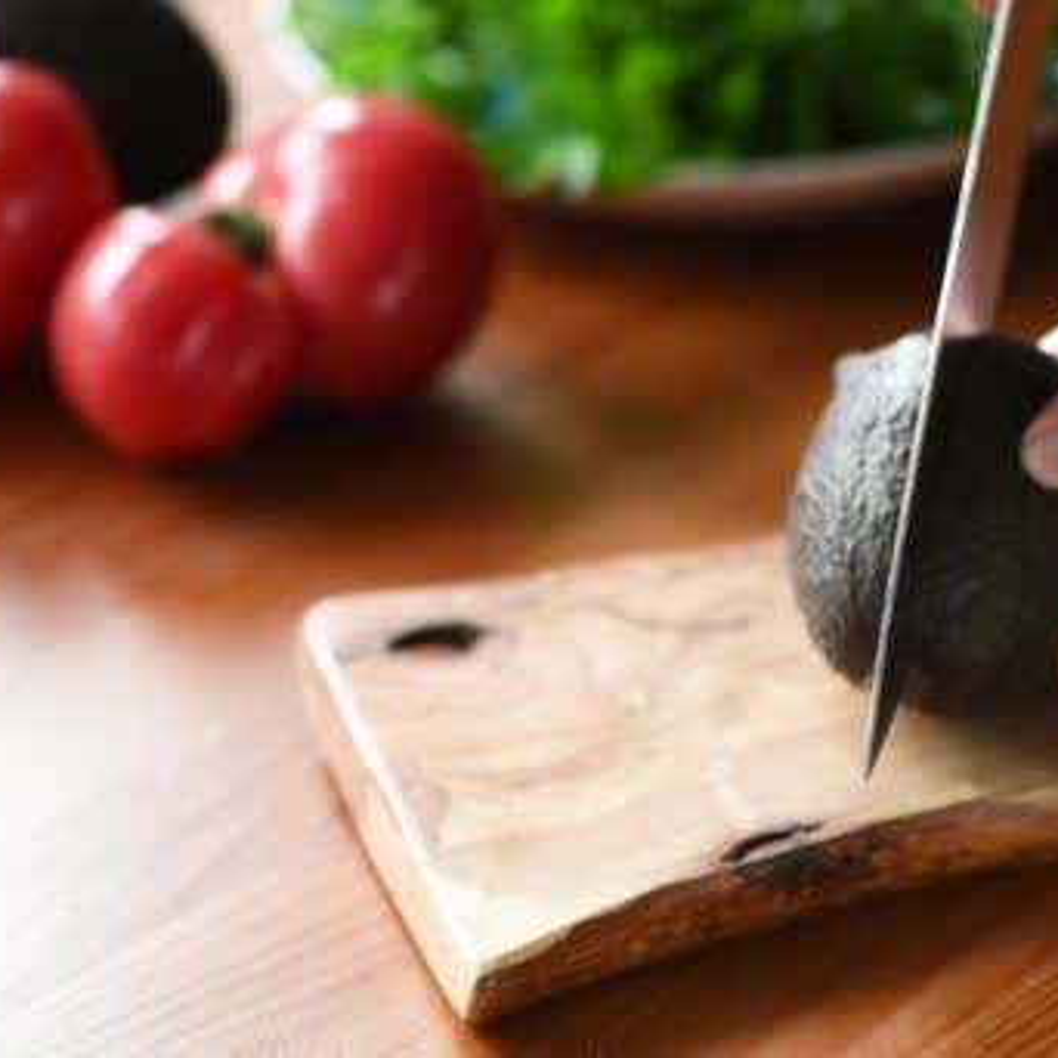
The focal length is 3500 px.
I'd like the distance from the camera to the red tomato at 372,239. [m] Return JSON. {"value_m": 0.82}
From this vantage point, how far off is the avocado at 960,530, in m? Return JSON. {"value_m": 0.65}
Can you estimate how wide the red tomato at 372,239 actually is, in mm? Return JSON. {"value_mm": 70}
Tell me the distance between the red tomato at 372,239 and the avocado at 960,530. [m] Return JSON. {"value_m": 0.22}
